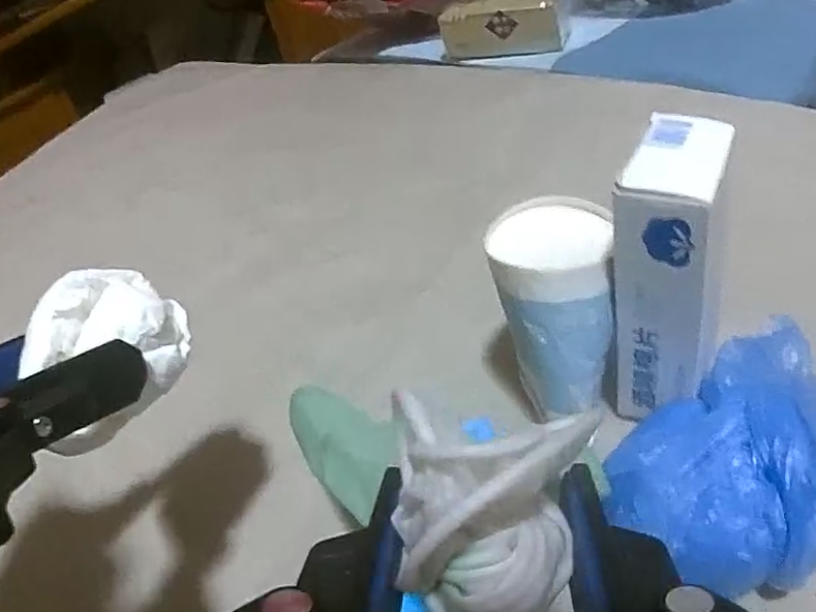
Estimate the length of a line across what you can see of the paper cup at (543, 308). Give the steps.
Real size ~ 3.8 cm
Opposite edges: (502, 308), (610, 308)
Size in the image = 610 - 502 = 108 px
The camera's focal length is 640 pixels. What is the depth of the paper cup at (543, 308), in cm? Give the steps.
Distance from the camera = focal length * real size / size in the image = 640 * 3.8 / 108 = 22.5 cm
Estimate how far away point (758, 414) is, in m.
0.184
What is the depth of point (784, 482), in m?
0.165
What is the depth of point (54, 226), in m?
0.543
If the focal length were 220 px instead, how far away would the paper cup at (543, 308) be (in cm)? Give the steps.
Distance from the camera = focal length * real size / size in the image = 220 * 3.8 / 108 = 7.7 cm
